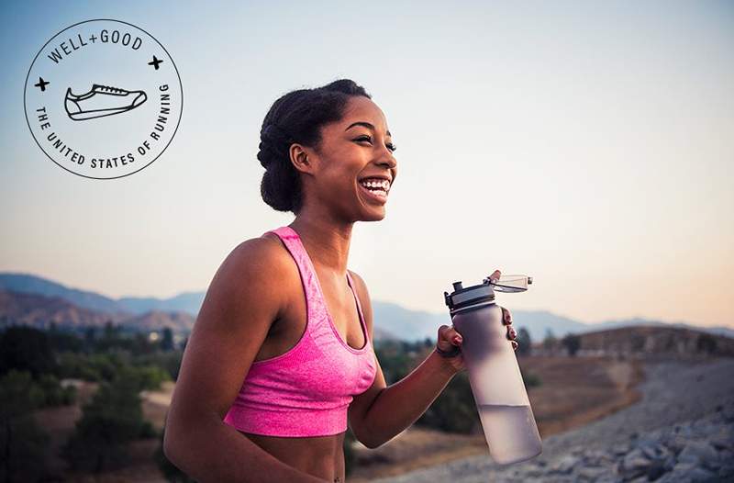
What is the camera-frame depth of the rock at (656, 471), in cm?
828.9
